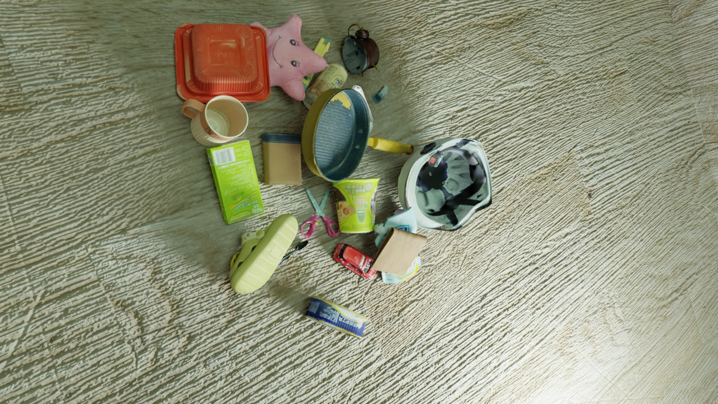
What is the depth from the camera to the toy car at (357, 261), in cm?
120.0
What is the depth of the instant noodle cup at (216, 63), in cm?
102.8
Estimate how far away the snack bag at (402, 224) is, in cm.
121.9
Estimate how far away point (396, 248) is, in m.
1.179
